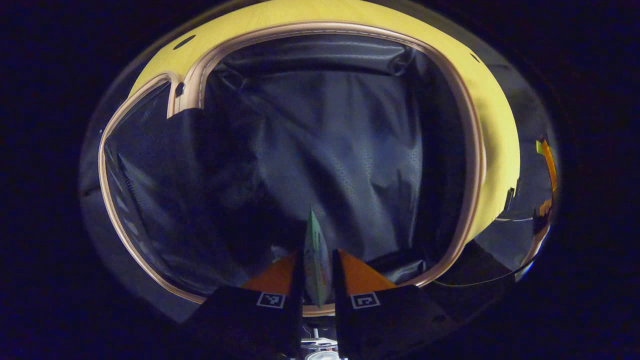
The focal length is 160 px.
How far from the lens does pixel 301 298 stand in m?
0.070

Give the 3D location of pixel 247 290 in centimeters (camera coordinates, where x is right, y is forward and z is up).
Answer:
(-4.4, 6.5, -7.1)

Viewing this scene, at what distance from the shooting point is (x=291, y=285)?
0.081 metres

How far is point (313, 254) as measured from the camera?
0.107 meters

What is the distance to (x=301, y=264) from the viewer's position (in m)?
0.113

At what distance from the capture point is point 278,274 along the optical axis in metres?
0.094

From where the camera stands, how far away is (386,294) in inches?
2.53

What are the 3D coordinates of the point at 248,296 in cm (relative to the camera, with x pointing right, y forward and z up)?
(-4.1, 5.9, -6.9)

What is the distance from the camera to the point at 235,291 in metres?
0.061

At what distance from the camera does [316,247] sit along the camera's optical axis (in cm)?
11.3

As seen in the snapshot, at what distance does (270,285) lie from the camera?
78 mm
